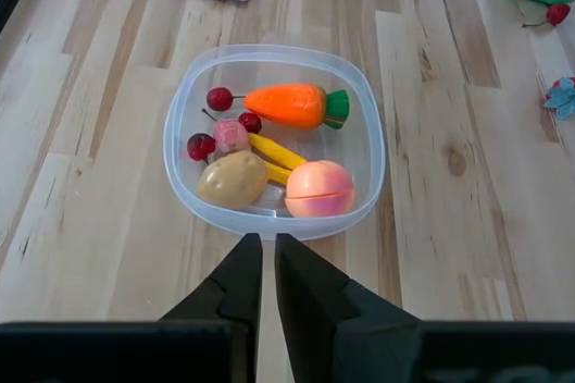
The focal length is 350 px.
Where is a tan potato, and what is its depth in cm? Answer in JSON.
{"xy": [233, 181], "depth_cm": 27.2}
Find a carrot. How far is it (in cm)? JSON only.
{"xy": [296, 104], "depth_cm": 30.3}
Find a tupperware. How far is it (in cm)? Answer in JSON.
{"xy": [242, 68], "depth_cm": 37.5}
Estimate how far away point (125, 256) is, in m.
0.28
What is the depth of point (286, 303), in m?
0.09
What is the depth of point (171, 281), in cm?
27.3
